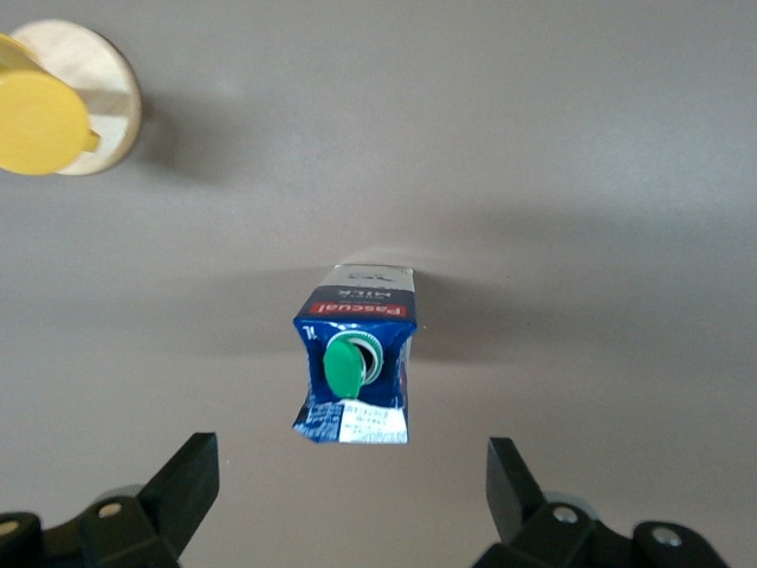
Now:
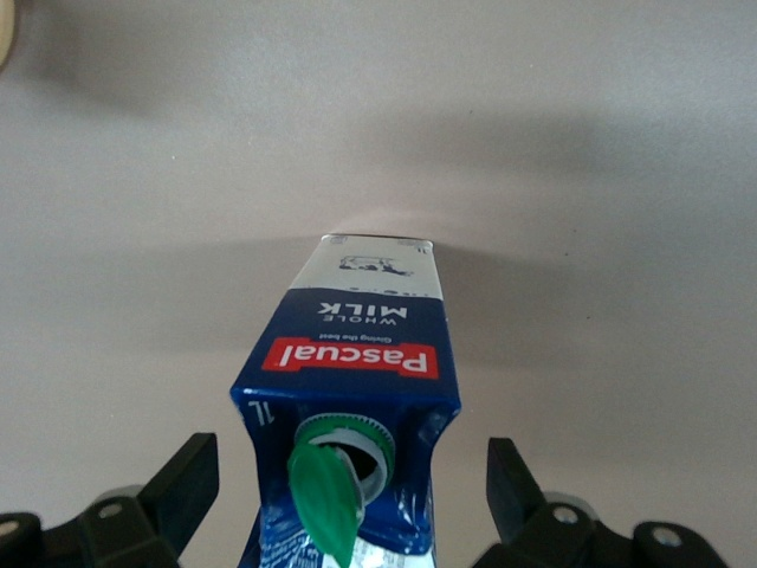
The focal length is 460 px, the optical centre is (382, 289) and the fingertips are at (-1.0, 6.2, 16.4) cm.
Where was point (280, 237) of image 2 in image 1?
[305, 267]
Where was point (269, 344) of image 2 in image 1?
[310, 305]
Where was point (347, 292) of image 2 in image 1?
[354, 287]
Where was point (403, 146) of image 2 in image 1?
[391, 204]
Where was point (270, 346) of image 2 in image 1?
[311, 305]
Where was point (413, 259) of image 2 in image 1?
[397, 275]
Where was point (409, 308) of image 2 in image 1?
[392, 293]
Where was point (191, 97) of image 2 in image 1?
[248, 172]
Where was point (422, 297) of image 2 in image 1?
[401, 290]
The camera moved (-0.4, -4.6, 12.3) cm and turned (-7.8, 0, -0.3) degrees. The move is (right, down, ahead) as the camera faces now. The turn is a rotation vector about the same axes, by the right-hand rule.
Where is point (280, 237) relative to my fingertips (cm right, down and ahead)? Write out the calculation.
In image 1: (305, 267)
Lens distortion: small
Without the rotation = (305, 267) rotated by (7.8, 0, 0.3) degrees = (304, 203)
Disparity in y = 203 − 237 = -34 px
Pixels from centre = 203 − 289 = -86 px
Depth = (focal length × move down − pixels from centre × move ahead) / disparity = (460 × (-4.6) − (-86) × 12.3) / (-34) = (-2116 − (-1057.8)) / (-34) = -1058.2 / (-34) = 31.1 cm
Right of the camera = (x − centre x) × depth / focal length = (280 − 382) × 31.1 / 460 = -6.9 cm
Down from the camera = (y − centre y) × depth / focal length = (237 − 289) × 31.1 / 460 = -3.5 cm
Offset = (right, down, depth) − fingertips = (-6.9, -3.5, 31.1) − (-1.0, 6.2, 16.4) = (-5.9, -9.7, 14.7) cm
Between the fingers? no
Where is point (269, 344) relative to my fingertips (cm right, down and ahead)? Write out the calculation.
In image 1: (310, 305)
Lens distortion: small
Without the rotation = (310, 305) rotated by (7.8, 0, 0.3) degrees = (310, 242)
Disparity in y = 242 − 344 = -102 px
Pixels from centre = 242 − 289 = -47 px
Depth = (focal length × move down − pixels from centre × move ahead) / disparity = (460 × (-4.6) − (-47) × 12.3) / (-102) = (-2116 − (-578.1)) / (-102) = -1537.9 / (-102) = 15.1 cm
Right of the camera = (x − centre x) × depth / focal length = (269 − 382) × 15.1 / 460 = -3.7 cm
Down from the camera = (y − centre y) × depth / focal length = (344 − 289) × 15.1 / 460 = 1.8 cm
Offset = (right, down, depth) − fingertips = (-3.7, 1.8, 15.1) − (-1.0, 6.2, 16.4) = (-2.7, -4.4, -1.3) cm
Between the fingers? no
